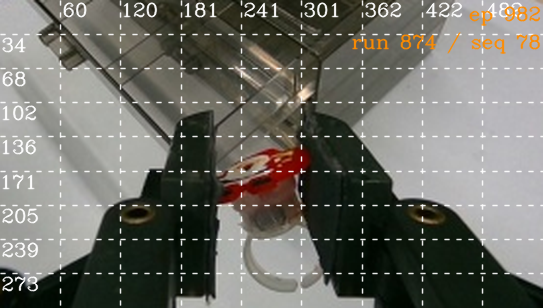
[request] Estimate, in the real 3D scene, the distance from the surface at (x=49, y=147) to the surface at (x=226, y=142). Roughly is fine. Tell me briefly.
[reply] distance from the surface at (x=49, y=147) to the surface at (x=226, y=142) is roughly 17 cm
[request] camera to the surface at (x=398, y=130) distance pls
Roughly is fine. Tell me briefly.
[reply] From the lens, the surface at (x=398, y=130) is about 28 cm away.
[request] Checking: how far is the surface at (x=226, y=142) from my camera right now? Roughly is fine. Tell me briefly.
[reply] The distance between the lens and the surface at (x=226, y=142) is 18 cm.
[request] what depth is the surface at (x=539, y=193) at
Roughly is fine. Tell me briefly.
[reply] The depth of the surface at (x=539, y=193) is 26 cm.
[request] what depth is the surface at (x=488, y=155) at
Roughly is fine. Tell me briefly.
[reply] The distance between the lens and the surface at (x=488, y=155) is 27 cm.
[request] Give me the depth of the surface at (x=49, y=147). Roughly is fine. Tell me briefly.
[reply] In camera coordinates, the surface at (x=49, y=147) has a depth of 28 cm.
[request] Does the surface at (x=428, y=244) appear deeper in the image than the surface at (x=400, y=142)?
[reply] nope
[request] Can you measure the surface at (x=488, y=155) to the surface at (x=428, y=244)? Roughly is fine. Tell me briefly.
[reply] The surface at (x=488, y=155) and the surface at (x=428, y=244) sit about 23 cm from each other.
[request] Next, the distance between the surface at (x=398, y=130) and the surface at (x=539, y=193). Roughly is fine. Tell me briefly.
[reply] Measured point to point, the surface at (x=398, y=130) and the surface at (x=539, y=193) are 8 cm apart.
